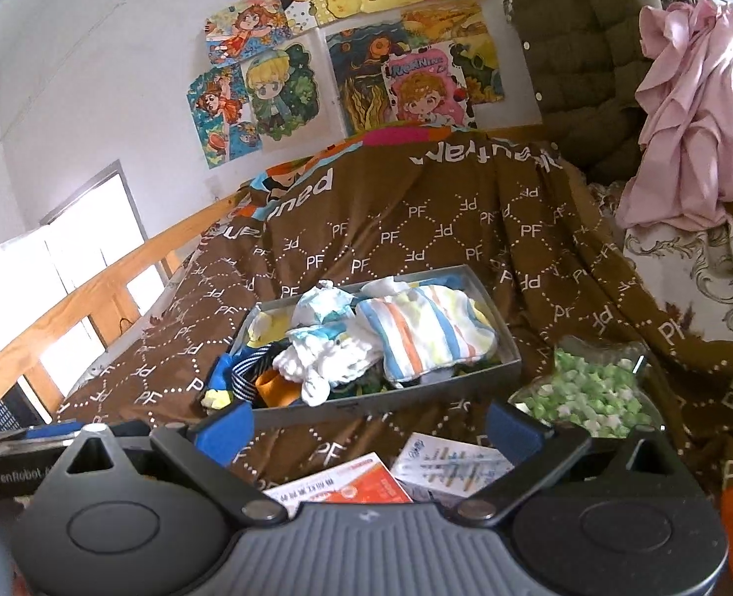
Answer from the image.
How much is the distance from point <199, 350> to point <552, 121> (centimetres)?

88.9

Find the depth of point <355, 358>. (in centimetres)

37.1

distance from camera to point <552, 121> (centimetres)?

73.2

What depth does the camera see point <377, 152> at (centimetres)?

77.7

